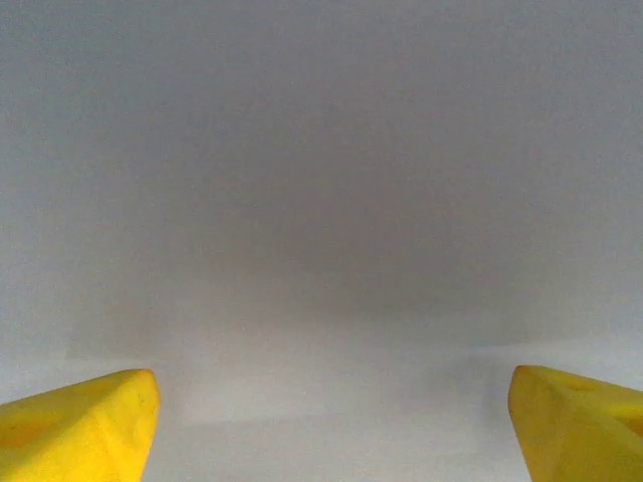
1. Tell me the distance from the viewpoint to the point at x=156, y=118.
0.083 m
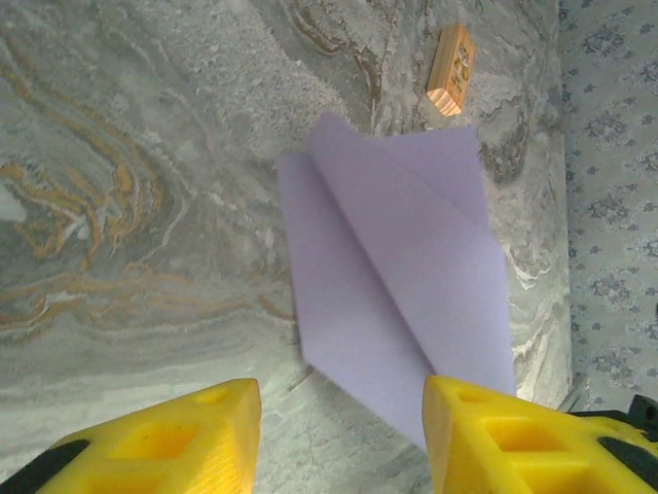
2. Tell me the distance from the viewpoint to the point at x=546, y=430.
0.067 m
